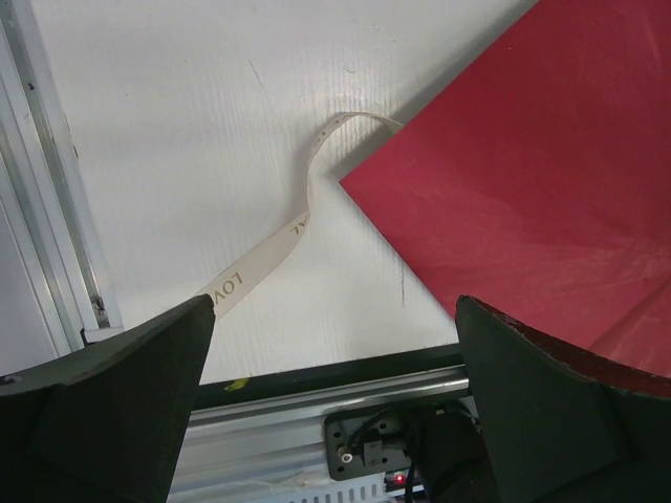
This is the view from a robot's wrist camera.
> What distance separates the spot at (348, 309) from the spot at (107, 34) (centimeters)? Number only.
23.5
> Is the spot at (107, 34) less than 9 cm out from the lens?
no
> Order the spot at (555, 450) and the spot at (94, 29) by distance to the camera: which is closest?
spot at (555, 450)
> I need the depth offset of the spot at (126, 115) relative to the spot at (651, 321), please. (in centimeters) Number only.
-11.2
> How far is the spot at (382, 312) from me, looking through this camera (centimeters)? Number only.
32.5
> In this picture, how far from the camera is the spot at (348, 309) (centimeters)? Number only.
32.0
